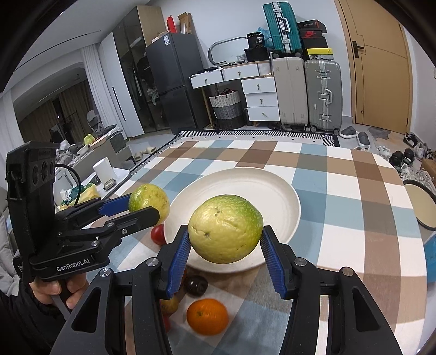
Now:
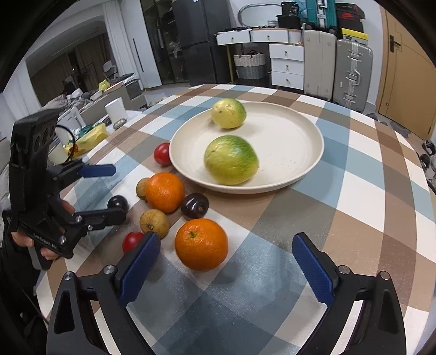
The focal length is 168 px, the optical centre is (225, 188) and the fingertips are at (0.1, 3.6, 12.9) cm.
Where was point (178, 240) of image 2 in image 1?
[189, 318]
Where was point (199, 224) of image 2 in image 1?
[203, 304]
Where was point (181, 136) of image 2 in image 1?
[173, 214]
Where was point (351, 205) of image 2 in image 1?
[331, 257]
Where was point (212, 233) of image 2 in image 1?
[215, 310]
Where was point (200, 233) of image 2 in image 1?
[205, 311]
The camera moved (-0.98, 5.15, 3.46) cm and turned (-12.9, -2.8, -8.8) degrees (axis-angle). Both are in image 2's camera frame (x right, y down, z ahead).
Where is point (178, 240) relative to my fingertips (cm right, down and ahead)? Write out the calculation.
Match in image 1: (189, 318)
Lens distortion: too large to triangulate
Estimated depth: about 12.6 cm
Right of the camera: about -3.8 cm
Down from the camera: about 4.1 cm
From the fingertips = (right, down, depth) - fingertips = (-3.8, 4.1, 12.6) - (0.1, 3.6, 12.9) = (-3.9, 0.5, -0.3) cm
Is that point where the fingertips would close? maybe
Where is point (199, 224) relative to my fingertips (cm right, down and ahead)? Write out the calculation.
Match in image 1: (203, 304)
Lens distortion: too large to triangulate
Estimated depth: about 13.0 cm
Right of the camera = (x - centre x) * depth / focal length = (199 - 225) * 13.0 / 168 = -2.0 cm
Down from the camera = (y - centre y) * depth / focal length = (224 - 188) * 13.0 / 168 = 2.8 cm
From the fingertips = (right, down, depth) - fingertips = (-2.0, 2.8, 13.0) - (0.1, 3.6, 12.9) = (-2.1, -0.8, 0.1) cm
Is that point where the fingertips would close? maybe
